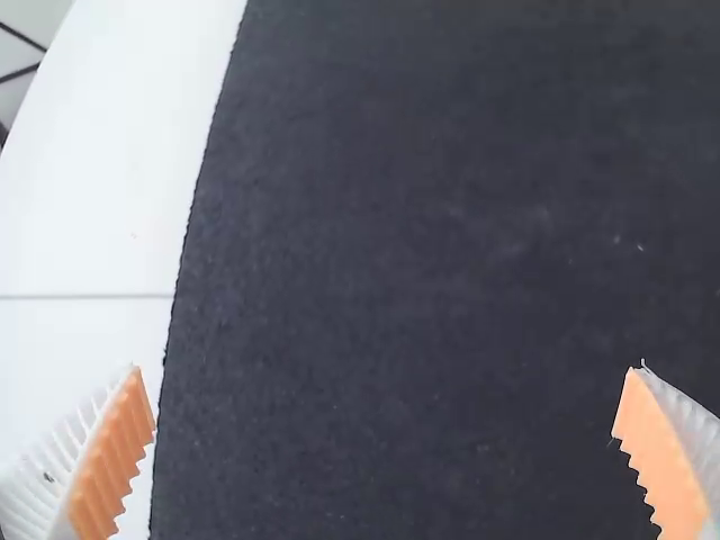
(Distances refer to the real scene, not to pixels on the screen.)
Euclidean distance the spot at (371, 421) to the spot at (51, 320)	27 centimeters
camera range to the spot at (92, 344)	40 centimeters
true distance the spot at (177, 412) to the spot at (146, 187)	19 centimeters
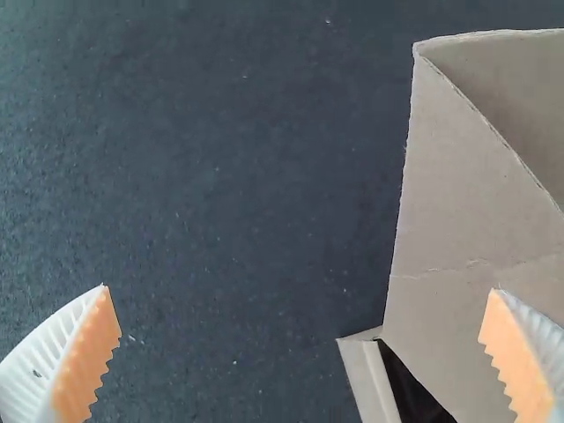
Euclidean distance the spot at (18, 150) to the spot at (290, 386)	25 centimeters
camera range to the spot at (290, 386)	26 centimeters
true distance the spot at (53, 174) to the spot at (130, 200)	6 centimeters
